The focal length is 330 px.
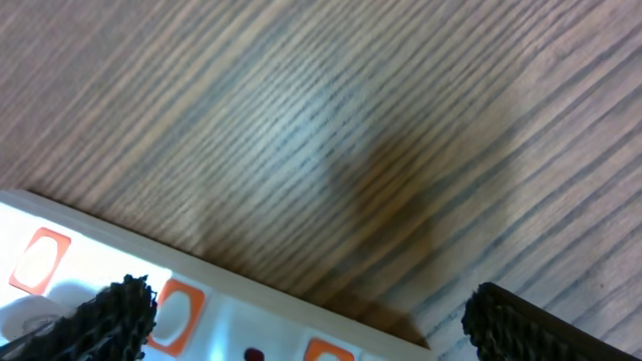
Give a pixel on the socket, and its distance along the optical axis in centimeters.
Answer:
(231, 311), 10.9 centimeters

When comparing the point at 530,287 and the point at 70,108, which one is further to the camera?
the point at 70,108

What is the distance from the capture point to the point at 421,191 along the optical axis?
120mm

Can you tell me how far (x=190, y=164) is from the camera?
13.1cm

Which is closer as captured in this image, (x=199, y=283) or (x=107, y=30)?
(x=199, y=283)

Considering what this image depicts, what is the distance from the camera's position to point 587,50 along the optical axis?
111mm

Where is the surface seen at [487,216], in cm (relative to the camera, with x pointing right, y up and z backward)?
(6.1, -1.3, -11.7)

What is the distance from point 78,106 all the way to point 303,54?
99 mm

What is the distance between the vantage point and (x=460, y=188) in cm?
11.8

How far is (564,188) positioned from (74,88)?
19.6 cm

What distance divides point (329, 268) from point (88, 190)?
0.352 feet

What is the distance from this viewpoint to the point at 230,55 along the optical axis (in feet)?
0.418

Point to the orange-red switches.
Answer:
[180, 308]

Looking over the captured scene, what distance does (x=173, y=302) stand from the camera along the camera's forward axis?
0.110 m

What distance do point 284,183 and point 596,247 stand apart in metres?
0.113

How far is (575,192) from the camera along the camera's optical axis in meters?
0.113

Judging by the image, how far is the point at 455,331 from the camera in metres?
0.120

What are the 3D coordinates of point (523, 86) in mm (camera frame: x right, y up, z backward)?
(72, 33, -114)
